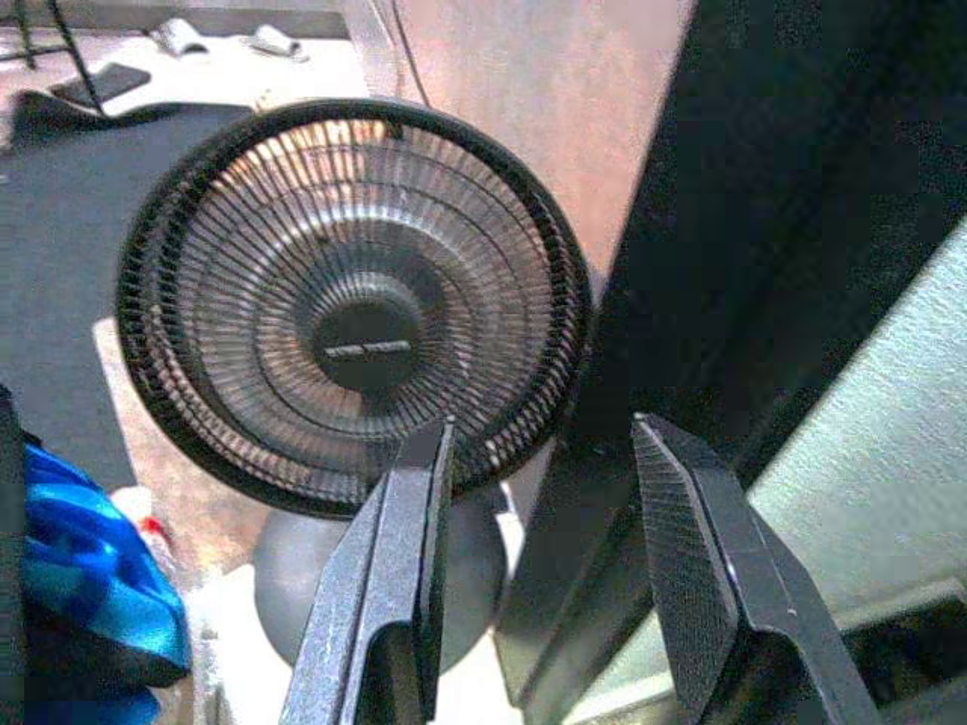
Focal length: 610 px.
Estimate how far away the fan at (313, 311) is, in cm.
44.2
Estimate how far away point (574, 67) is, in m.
0.521
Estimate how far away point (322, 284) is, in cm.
45.3
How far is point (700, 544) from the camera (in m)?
0.079
